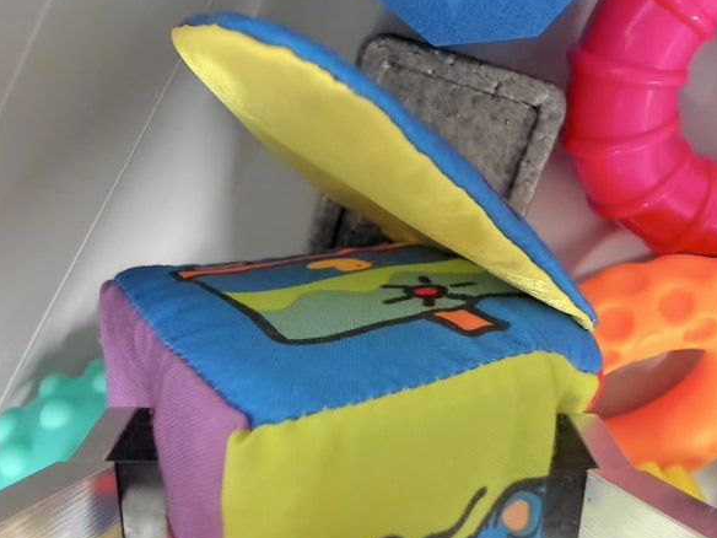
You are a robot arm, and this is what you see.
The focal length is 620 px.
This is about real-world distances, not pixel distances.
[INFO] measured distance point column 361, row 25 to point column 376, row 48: 1.7 cm
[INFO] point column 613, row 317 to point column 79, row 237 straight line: 13.5 cm
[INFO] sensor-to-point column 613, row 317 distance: 14.5 cm
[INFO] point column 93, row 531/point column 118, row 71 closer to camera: Point column 93, row 531
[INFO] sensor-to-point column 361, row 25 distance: 16.2 cm
